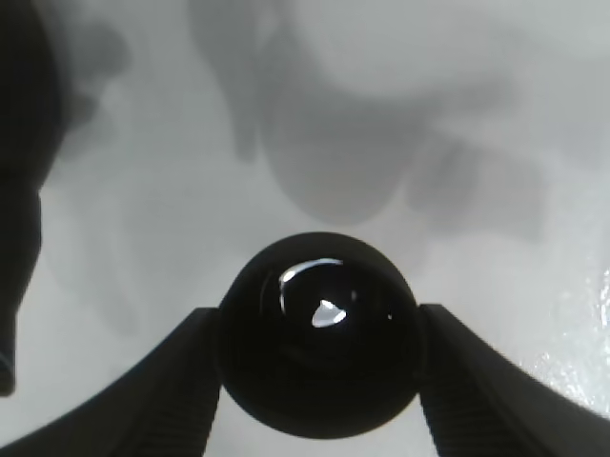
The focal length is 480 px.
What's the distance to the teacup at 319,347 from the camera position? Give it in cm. 13.4 centimeters.
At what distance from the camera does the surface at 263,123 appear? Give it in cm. 17.9 centimeters.
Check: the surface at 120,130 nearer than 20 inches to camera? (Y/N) Y.
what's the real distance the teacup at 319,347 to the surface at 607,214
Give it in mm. 104 millimeters.
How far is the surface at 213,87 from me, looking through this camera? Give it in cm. 18.0 centimeters.
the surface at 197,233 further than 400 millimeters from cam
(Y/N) N.
